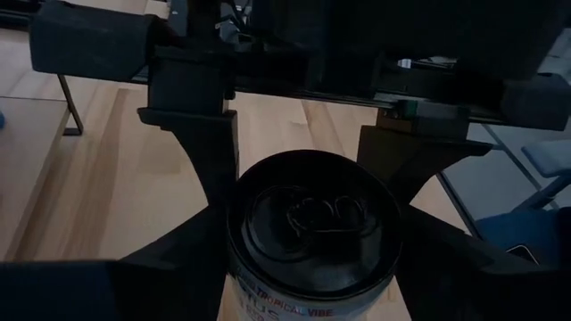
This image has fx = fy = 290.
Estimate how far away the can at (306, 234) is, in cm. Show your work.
Physical size ≈ 5.3 cm
Edges: (228, 236), (399, 233)
Size in pixels = √((399 - 228)² + (236 - 233)²) = 171 px
Depth = focal length · physical size / size in pixels = 290 · 5.3 / 171 = 9.0 cm
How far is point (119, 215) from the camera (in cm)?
29.1
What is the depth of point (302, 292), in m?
0.072
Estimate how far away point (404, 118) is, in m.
0.113
